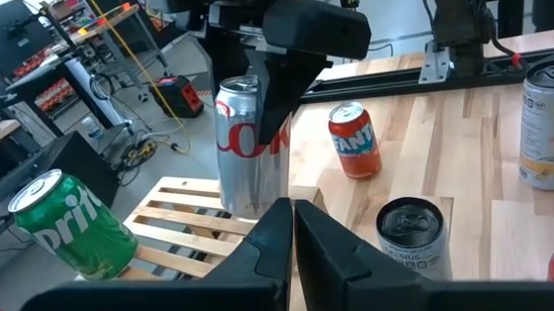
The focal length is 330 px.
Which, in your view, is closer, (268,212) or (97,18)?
(268,212)

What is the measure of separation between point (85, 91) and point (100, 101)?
0.165m

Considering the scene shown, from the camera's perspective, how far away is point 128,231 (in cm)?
35.8

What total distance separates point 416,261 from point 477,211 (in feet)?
0.737

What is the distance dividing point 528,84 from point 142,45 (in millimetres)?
4533

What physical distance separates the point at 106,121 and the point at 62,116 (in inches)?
47.57

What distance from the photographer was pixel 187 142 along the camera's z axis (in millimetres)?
2790

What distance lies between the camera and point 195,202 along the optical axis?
1.315 ft

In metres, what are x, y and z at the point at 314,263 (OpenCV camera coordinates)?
(0.009, 0.026, 0.078)

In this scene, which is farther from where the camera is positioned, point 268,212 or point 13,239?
point 13,239

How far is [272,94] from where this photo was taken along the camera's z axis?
0.236 meters

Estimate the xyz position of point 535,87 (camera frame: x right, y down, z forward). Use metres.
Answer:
(0.278, -0.074, 0.362)

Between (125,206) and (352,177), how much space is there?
7.344 ft

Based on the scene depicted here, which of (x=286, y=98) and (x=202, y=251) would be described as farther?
(x=202, y=251)

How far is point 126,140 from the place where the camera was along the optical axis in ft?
10.695

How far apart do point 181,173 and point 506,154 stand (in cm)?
223.7

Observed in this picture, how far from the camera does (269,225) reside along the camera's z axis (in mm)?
83

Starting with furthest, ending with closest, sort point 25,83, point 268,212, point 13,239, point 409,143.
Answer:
1. point 25,83
2. point 13,239
3. point 409,143
4. point 268,212

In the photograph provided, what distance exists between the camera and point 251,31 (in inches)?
9.92

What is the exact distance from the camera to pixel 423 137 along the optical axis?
0.585 meters

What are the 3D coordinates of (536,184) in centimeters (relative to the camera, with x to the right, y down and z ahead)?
(33.0, 3.7, 42.8)

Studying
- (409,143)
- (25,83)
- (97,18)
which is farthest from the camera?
(97,18)

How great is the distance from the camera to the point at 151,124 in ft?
11.217
